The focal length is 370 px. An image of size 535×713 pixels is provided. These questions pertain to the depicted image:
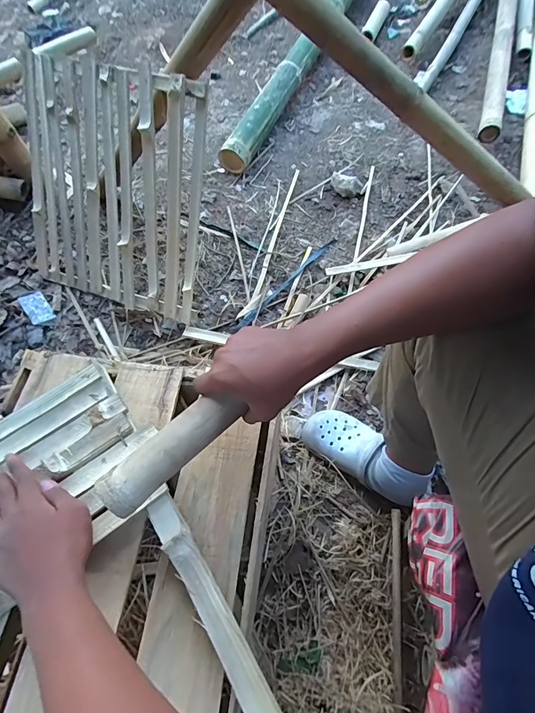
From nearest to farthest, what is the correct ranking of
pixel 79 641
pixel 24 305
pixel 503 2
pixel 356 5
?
pixel 79 641
pixel 24 305
pixel 503 2
pixel 356 5

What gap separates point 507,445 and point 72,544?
0.447 meters

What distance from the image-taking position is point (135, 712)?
0.256 meters

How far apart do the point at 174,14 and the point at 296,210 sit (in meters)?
1.211

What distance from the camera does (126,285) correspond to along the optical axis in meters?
0.937

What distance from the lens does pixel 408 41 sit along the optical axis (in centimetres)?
130.5

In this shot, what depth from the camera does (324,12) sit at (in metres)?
0.508

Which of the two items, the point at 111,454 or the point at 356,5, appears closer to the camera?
the point at 111,454

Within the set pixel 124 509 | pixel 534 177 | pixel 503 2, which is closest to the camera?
pixel 124 509

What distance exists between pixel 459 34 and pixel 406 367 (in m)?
1.400

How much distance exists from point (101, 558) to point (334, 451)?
46.9 centimetres

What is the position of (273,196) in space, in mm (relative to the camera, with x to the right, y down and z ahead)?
(18, -477, 1115)

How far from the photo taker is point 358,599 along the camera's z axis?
67.6 centimetres

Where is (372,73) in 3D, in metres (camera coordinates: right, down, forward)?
(0.155, -0.417, 0.553)

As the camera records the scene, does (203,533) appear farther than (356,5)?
No

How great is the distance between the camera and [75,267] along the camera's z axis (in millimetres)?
1000

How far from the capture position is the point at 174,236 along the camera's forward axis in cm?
84.9

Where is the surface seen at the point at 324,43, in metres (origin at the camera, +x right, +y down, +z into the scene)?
(0.081, -0.445, 0.534)

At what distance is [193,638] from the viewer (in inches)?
15.09

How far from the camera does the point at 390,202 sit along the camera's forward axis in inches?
42.76

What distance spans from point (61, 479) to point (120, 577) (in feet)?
0.430

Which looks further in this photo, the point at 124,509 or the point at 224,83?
the point at 224,83

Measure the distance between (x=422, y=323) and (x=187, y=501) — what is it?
0.336 m
